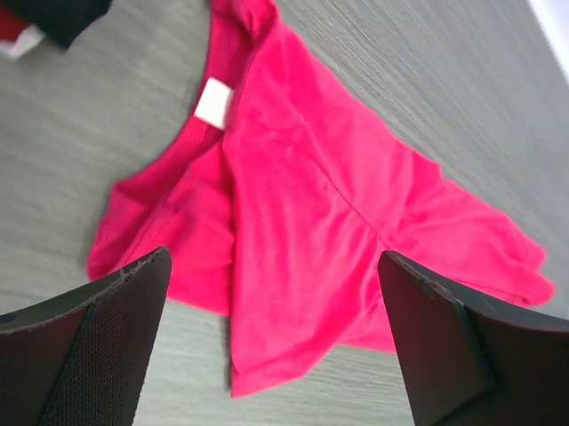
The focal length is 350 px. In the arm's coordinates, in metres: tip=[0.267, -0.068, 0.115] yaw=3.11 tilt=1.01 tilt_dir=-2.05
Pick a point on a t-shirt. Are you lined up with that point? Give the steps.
T-shirt: at (276, 206)
Going straight down, the gripper lands at: (201, 243)
Error right in the picture: about 0.060 m
Error up in the picture: about 0.024 m
Picture right, in the arm's axes = (cos(yaw), sin(yaw)) = (cos(3.11), sin(3.11)) = (-1.000, 0.032)
Picture up, in the arm's axes = (-sin(yaw), cos(yaw)) = (-0.032, -1.000)
Move = error right * picture right + error up * picture up = 0.060 * (-1.000, 0.032) + 0.024 * (-0.032, -1.000) = (-0.061, -0.022) m
Goal = tip + move = (0.267, -0.068) + (-0.061, -0.022) = (0.206, -0.090) m
Length of the move = sqrt((-0.061)^2 + (-0.022)^2) = 0.065 m
Lined up (within 0.02 m)? 0.065 >= 0.02, so no
